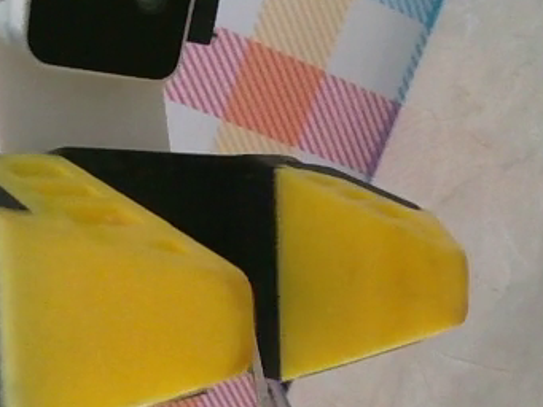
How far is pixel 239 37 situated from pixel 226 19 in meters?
0.021

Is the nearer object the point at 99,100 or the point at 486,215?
the point at 99,100

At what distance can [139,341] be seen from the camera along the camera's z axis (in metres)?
0.085

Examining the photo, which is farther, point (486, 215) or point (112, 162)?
point (486, 215)

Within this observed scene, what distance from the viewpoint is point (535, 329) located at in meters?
0.345

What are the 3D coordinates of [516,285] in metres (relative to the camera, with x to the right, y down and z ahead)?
(0.150, 0.050, 0.376)

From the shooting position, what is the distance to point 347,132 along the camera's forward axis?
2.319 ft

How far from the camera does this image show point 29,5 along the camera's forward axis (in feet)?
0.458

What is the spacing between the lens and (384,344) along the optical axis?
0.455ft

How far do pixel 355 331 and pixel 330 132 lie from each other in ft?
1.877

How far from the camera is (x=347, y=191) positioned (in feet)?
0.517

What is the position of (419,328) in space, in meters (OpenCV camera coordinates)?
(0.032, 0.027, 0.133)

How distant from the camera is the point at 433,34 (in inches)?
24.96

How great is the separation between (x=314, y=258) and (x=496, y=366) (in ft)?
0.858

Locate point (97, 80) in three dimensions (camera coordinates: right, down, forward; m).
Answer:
(-0.042, -0.030, 0.156)

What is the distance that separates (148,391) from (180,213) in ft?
0.278

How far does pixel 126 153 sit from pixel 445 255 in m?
0.080

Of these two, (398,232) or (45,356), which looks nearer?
(45,356)

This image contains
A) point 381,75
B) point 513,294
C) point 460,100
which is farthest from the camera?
point 381,75

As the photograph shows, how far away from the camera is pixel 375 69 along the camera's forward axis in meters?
0.702

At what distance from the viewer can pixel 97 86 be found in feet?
0.514

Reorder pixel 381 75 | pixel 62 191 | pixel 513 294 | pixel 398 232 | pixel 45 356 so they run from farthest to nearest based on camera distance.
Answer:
pixel 381 75
pixel 513 294
pixel 398 232
pixel 62 191
pixel 45 356

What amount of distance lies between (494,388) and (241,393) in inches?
16.91
